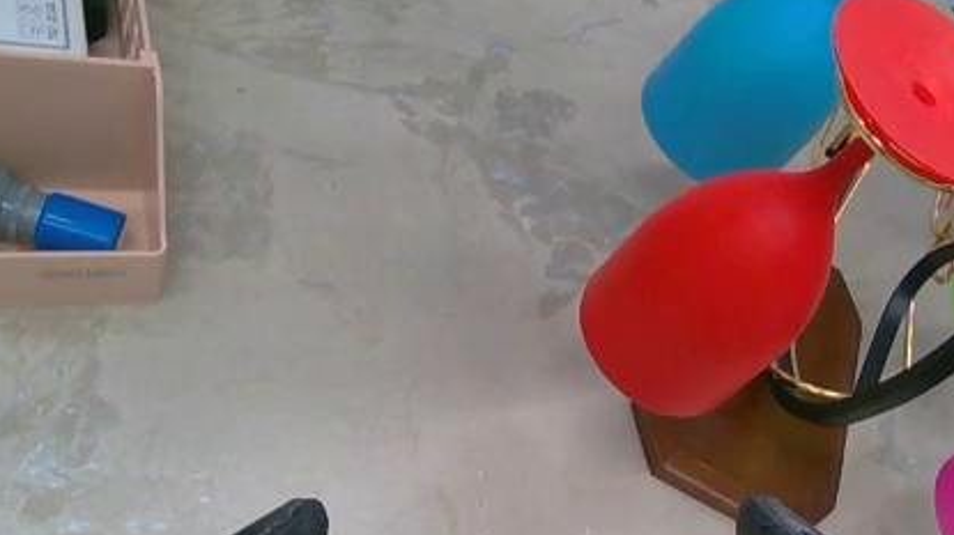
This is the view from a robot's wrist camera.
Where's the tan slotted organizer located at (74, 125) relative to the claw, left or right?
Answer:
left
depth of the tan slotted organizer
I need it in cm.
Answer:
37.4 cm
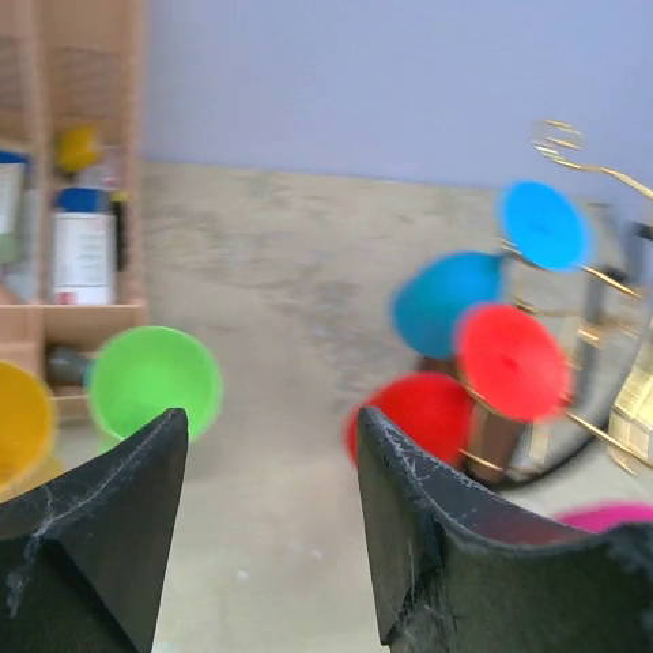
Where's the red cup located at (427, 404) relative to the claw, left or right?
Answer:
right
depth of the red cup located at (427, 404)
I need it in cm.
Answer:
36.5 cm
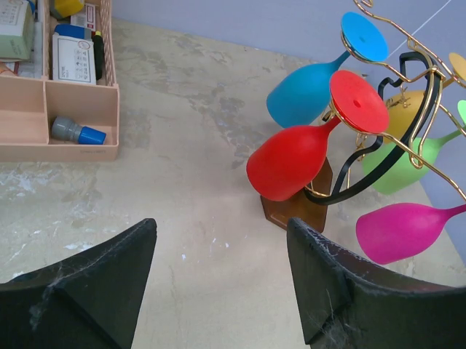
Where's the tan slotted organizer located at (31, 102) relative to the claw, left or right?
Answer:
left
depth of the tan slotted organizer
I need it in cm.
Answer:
35.5 cm
